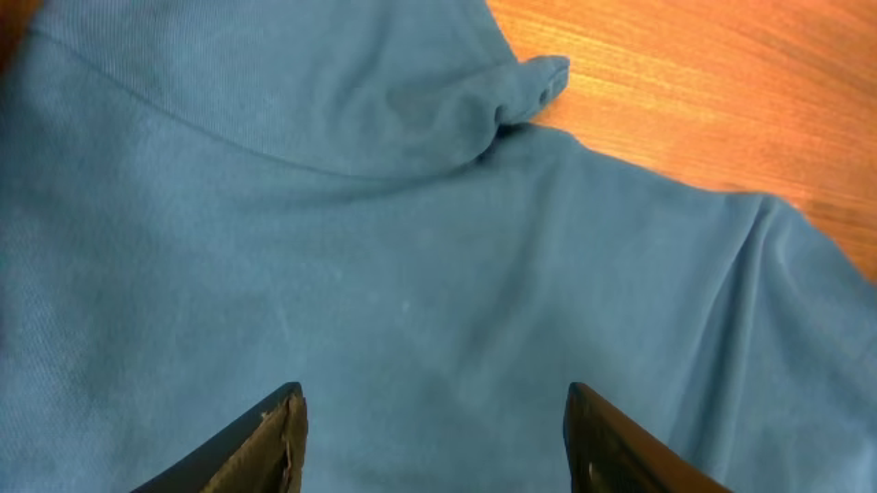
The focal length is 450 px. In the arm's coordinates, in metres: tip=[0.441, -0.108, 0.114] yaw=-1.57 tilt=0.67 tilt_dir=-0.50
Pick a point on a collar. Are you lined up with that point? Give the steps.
Collar: pixel (528, 84)
Where the gripper would land if lowered vertically: (342, 346)
Offset right in the image ≈ 0.101 m
Offset up in the image ≈ 0.149 m
Image right, in the arm's axes = (cos(yaw), sin(yaw)) = (cos(-1.57), sin(-1.57)) = (0.001, -1.000)
Image up, in the arm's axes = (-sin(yaw), cos(yaw)) = (1.000, 0.001)
Move = offset right × image right + offset up × image up = 0.101 × (0.001, -1.000) + 0.149 × (1.000, 0.001) = (0.149, -0.101) m
Goal = tip + move = (0.441, -0.108) + (0.149, -0.101) = (0.590, -0.209) m
Length of the move = √(0.149² + (-0.101)²) = 0.180 m
Lined up (within 0.02 m)? 0.180 ≥ 0.02, so no
